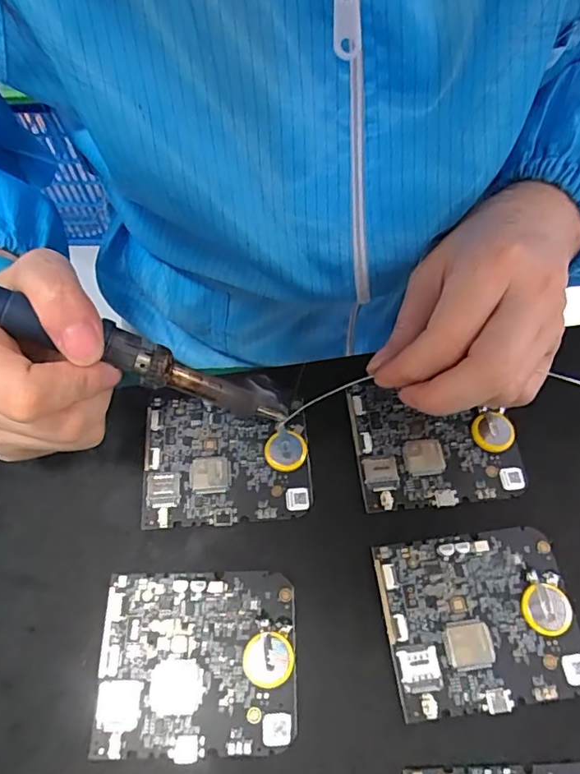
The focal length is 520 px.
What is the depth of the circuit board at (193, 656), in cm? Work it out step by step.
Edges: (98, 667), (294, 667)
Physical span ≈ 7.9 cm
Span in the image = 294 − 98 = 196 px
Distance from the camera = focal length × physical span ÷ span in the image = 520 × 7.9 ÷ 196 = 21.0 cm
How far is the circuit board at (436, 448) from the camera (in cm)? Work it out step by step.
Edges: (355, 450), (519, 450)
Physical span ≈ 8.0 cm
Span in the image = 519 − 355 = 164 px
Distance from the camera = focal length × physical span ÷ span in the image = 520 × 8.0 ÷ 164 = 25.4 cm
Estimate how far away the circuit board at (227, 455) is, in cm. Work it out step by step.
Edges: (143, 468), (310, 467)
Physical span ≈ 8.0 cm
Span in the image = √((310 − 143)² + (468 − 467)²) = 167 px
Distance from the camera = focal length × physical span ÷ span in the image = 520 × 8.0 ÷ 167 = 24.9 cm
